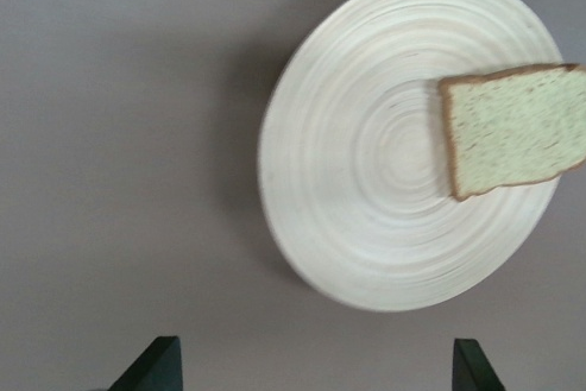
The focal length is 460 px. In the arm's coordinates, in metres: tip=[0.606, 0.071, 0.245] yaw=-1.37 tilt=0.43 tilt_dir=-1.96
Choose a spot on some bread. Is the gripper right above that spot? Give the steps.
Bread: pixel (523, 126)
Going straight down, the gripper lands at: (227, 178)
Offset right in the image ≈ 0.263 m
Offset up in the image ≈ 0.031 m
Image right, in the arm's axes = (cos(yaw), sin(yaw)) = (cos(-1.37), sin(-1.37)) = (0.199, -0.980)
Image up, in the arm's axes = (-sin(yaw), cos(yaw)) = (0.980, 0.199)
Move = offset right · image right + offset up · image up = 0.263 · (0.199, -0.980) + 0.031 · (0.980, 0.199) = (0.083, -0.252) m
Target = tip + move = (0.606, 0.071) + (0.083, -0.252) = (0.689, -0.181) m
Distance to move = √(0.083² + (-0.252)²) = 0.265 m
Lined up (within 0.02 m)? 0.265 ≥ 0.02, so no
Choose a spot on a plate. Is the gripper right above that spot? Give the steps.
Plate: pixel (364, 216)
Going straight down, the gripper lands at: (227, 178)
Offset right in the image ≈ 0.120 m
Offset up in the image ≈ -0.049 m
Image right, in the arm's axes = (cos(yaw), sin(yaw)) = (cos(-1.37), sin(-1.37)) = (0.199, -0.980)
Image up, in the arm's axes = (-sin(yaw), cos(yaw)) = (0.980, 0.199)
Move = offset right · image right + offset up · image up = 0.120 · (0.199, -0.980) + (-0.049) · (0.980, 0.199) = (-0.024, -0.127) m
Target = tip + move = (0.606, 0.071) + (-0.024, -0.127) = (0.582, -0.056) m
Distance to move = √((-0.024)² + (-0.127)²) = 0.129 m
Lined up (within 0.02 m)? 0.129 ≥ 0.02, so no
